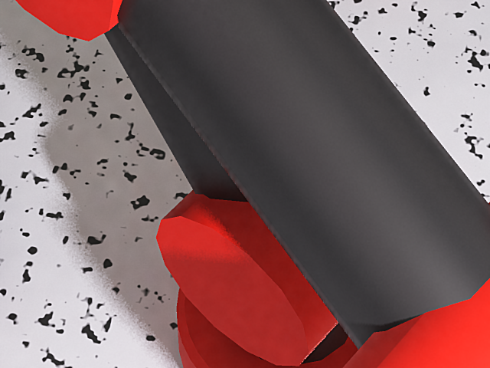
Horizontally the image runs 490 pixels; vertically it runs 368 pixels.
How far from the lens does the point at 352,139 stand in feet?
1.35

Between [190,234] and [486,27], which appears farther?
[486,27]

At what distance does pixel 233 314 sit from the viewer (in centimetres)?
55.0

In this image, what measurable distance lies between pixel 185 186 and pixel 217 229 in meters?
0.19

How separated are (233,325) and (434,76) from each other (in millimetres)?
248

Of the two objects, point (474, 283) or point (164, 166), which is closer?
point (474, 283)

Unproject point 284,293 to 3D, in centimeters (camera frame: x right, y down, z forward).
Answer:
(1.5, 4.2, 50.1)

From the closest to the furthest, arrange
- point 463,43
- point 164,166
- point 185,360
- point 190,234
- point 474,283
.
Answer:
point 474,283, point 190,234, point 185,360, point 164,166, point 463,43

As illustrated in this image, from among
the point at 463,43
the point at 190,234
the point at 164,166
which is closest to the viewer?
the point at 190,234

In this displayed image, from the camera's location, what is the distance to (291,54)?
0.42 m

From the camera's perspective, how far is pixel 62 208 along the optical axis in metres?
0.69

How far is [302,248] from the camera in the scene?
424mm

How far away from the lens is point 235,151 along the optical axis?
1.413 ft

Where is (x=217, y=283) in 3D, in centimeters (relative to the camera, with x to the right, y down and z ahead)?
(-1.2, 4.1, 53.9)

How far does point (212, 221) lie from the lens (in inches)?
20.05

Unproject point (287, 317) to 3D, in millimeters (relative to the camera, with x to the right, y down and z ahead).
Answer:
(17, 53, 513)

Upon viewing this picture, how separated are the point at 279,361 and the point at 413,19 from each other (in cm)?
28.9

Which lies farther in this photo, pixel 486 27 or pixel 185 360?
pixel 486 27

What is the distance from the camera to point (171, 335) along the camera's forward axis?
2.118 ft

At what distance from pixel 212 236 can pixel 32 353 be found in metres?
0.17

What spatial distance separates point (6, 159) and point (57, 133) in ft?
0.10

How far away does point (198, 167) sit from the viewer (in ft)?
1.68

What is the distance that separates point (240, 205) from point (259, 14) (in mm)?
109
